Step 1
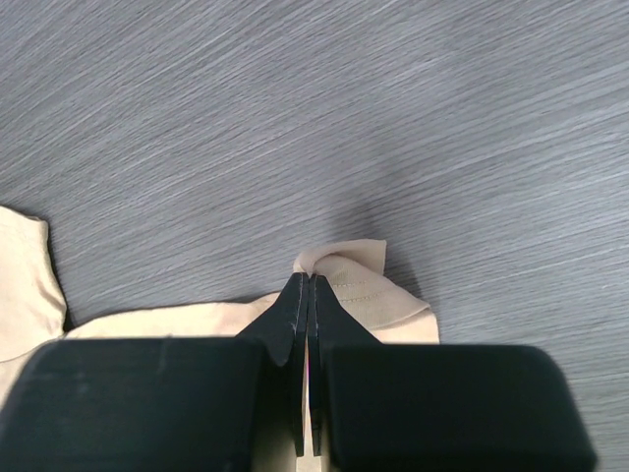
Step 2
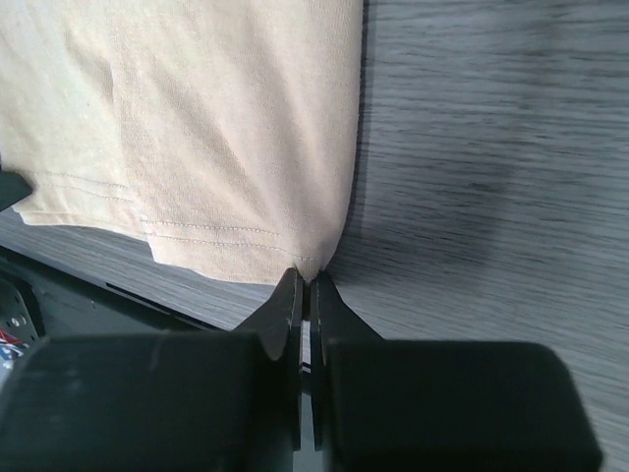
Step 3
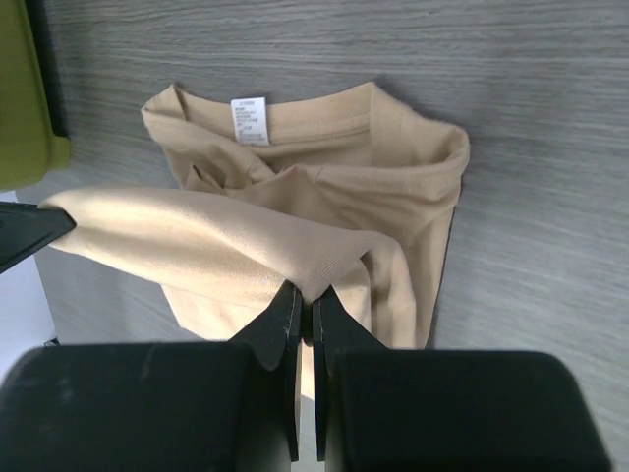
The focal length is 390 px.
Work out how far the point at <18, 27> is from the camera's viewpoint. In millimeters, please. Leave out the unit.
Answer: 346
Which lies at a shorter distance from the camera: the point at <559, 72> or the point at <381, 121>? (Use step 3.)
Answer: point at <559, 72>
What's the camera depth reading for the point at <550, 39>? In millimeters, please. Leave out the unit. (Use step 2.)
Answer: 90
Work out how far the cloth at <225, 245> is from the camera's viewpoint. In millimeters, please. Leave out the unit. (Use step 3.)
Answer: 171
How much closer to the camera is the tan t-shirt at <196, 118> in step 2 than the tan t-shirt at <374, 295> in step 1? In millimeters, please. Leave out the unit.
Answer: 66
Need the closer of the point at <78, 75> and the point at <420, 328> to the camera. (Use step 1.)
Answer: point at <420, 328>
